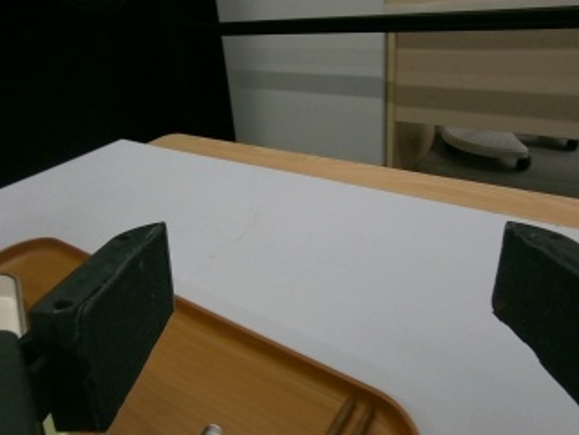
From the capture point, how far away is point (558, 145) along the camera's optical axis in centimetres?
178.4

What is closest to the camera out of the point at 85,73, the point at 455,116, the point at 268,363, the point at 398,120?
the point at 268,363

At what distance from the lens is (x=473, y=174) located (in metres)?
1.67

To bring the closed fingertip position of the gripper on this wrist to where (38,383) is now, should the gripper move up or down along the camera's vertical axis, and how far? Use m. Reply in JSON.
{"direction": "down", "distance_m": 0.019}

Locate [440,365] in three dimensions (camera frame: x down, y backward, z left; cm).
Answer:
(8.4, -22.1, -8.6)

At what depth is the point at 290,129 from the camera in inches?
65.75

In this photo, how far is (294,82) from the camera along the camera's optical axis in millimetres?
1551

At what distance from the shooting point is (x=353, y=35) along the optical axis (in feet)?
4.38

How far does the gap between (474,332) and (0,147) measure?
1.20 m

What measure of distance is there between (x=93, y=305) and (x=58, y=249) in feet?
1.12

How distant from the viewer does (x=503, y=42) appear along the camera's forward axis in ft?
3.66

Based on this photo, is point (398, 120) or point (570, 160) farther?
point (570, 160)

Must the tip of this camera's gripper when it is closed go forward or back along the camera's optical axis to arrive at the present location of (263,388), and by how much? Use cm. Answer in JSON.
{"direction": "forward", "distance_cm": 10.6}

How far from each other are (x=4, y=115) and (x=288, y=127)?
0.98 metres

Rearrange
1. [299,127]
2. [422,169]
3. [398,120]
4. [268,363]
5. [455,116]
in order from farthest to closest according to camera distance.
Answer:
[422,169] > [299,127] > [398,120] > [455,116] > [268,363]

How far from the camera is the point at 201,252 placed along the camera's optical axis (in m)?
0.34

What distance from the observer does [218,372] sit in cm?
23.0

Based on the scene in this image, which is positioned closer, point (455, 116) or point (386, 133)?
point (455, 116)

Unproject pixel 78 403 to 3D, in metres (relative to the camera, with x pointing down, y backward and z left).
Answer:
(0.030, -0.065, 0.035)

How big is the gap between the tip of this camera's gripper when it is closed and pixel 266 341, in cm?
14.1

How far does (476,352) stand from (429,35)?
48.50 inches

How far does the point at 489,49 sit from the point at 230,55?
99.6cm

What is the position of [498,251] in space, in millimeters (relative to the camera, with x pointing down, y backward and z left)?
(26, -301, -163)

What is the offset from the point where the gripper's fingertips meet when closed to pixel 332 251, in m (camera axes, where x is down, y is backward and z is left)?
(0.021, -0.212, -0.024)

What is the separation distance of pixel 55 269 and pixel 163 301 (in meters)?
0.30

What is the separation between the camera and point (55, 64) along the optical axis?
1092 millimetres

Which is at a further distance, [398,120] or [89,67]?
[398,120]
